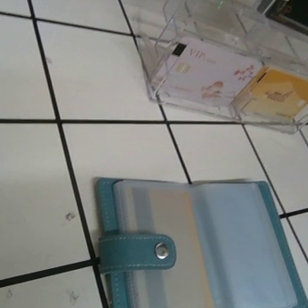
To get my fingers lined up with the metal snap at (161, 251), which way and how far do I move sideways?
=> 1.6 cm right.
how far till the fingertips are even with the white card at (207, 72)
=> The white card at (207, 72): 25.0 cm.
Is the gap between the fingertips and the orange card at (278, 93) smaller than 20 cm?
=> no
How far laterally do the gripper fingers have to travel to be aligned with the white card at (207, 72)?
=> Maybe 6.5 cm right.
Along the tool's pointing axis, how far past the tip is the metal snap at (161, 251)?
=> Approx. 10.2 cm.
